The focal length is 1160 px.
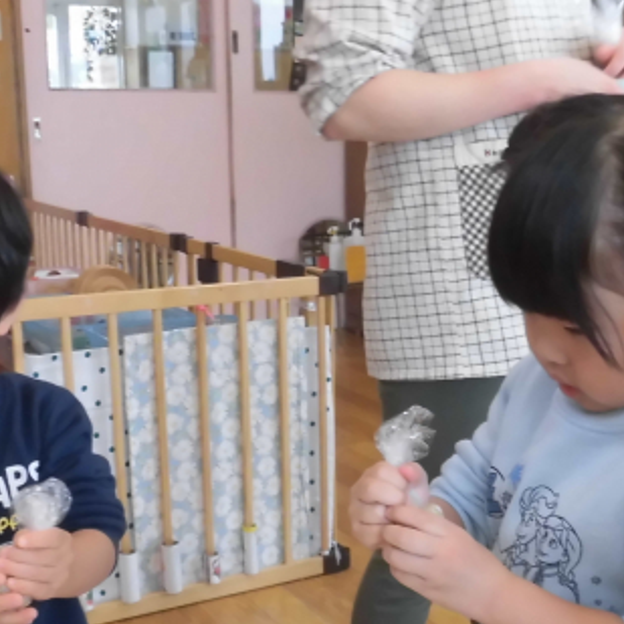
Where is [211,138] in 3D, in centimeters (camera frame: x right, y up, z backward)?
(-43, 75, -523)

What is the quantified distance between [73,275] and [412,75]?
2370 mm

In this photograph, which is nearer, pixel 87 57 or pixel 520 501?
pixel 520 501

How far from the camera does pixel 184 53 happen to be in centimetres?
519

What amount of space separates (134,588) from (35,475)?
1.34m

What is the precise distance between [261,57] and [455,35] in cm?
399

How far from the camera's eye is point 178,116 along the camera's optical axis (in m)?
5.17

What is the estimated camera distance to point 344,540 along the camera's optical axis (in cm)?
289

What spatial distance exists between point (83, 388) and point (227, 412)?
1.08 ft

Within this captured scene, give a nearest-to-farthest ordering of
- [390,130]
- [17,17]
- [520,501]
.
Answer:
[520,501] < [390,130] < [17,17]

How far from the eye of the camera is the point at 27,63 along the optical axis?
490cm

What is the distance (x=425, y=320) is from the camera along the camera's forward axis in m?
1.38

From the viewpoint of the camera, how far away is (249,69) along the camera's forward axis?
17.1 feet

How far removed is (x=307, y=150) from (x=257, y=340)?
2932 millimetres

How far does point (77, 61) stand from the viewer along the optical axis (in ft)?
16.5

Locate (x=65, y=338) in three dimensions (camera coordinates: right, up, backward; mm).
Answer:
(-473, -55, -2317)

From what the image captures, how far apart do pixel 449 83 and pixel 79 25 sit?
158 inches

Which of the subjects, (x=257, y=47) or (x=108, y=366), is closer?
(x=108, y=366)

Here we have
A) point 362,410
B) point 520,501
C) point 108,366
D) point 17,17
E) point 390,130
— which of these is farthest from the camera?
point 17,17

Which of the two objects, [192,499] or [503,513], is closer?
[503,513]

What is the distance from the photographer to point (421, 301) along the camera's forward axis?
4.53 ft

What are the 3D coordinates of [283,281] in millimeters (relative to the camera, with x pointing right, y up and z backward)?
(-58, 63, -2526)

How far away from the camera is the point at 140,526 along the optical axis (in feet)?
8.24
